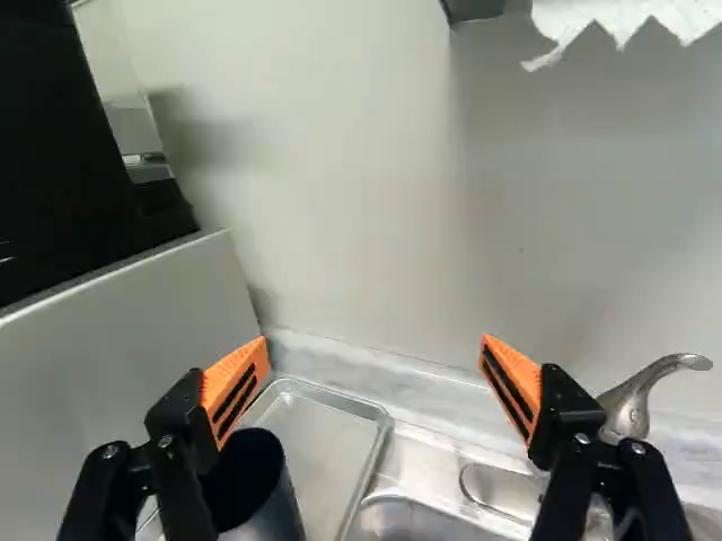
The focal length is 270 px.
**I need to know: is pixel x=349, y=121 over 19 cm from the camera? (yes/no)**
Yes.

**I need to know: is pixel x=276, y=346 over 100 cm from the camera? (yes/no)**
No.

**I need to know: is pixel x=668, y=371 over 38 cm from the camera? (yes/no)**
No.

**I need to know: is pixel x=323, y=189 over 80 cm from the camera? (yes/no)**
No.

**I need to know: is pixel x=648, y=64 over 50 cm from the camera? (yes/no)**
No.

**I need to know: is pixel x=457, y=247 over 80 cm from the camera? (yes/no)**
No.

